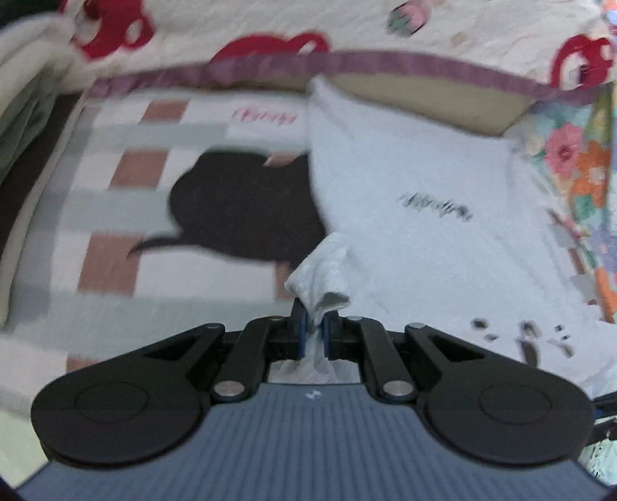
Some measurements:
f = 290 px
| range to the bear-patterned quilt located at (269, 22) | 13.8 inches |
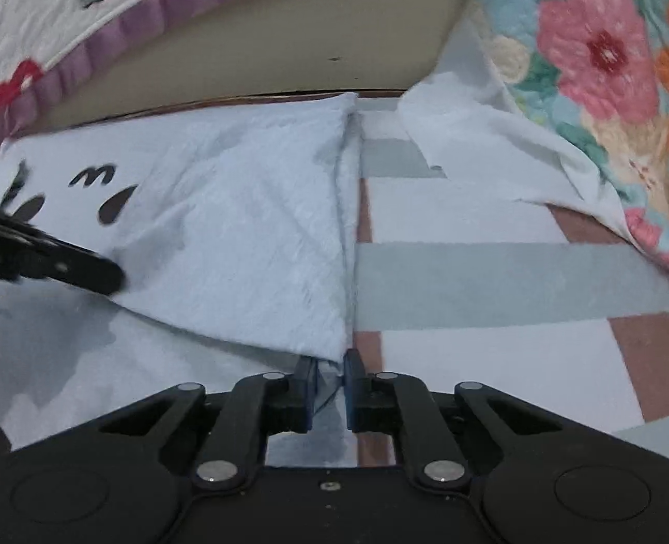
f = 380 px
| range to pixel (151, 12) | 12.3 inches |
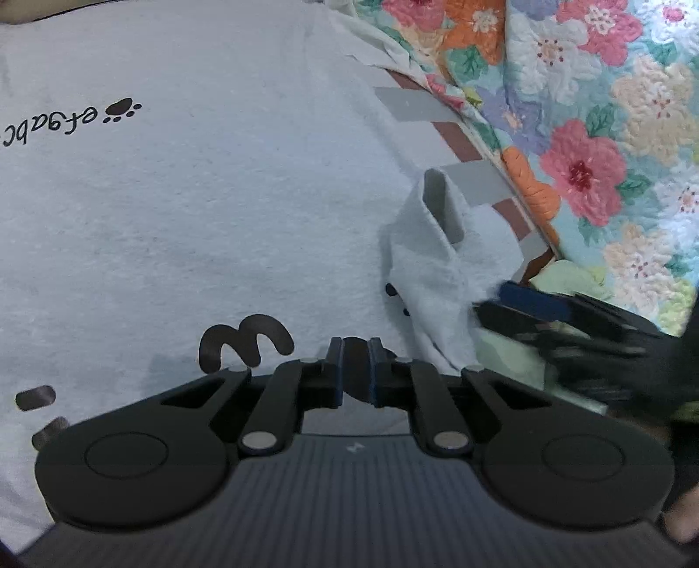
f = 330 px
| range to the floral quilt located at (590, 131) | 15.0 inches |
